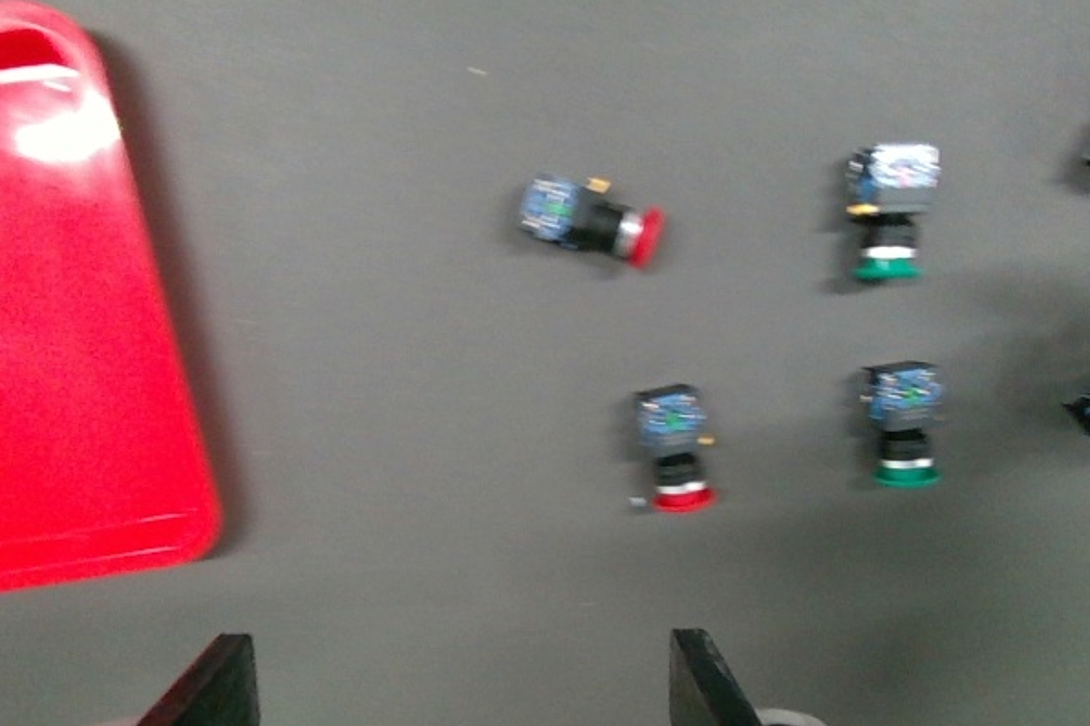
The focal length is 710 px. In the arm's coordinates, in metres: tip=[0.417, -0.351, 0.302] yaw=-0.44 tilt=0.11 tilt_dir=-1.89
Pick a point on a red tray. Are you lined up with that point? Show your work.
Red tray: pixel (63, 465)
Going straight down, the gripper lands at: (488, 414)
Offset right in the picture: about -0.284 m
Offset up in the picture: about -0.029 m
Picture right, in the arm's axes = (cos(yaw), sin(yaw)) = (cos(-0.44), sin(-0.44)) = (0.905, -0.426)
Picture up, in the arm's axes = (-sin(yaw), cos(yaw)) = (0.426, 0.905)
Move = offset right * picture right + offset up * picture up = -0.284 * (0.905, -0.426) + (-0.029) * (0.426, 0.905) = (-0.269, 0.095) m
New position = tip + move = (0.417, -0.351) + (-0.269, 0.095) = (0.148, -0.256) m
Distance to move = sqrt((-0.269)^2 + 0.095^2) = 0.285 m
Lined up (within 0.02 m)? 0.285 >= 0.02, so no
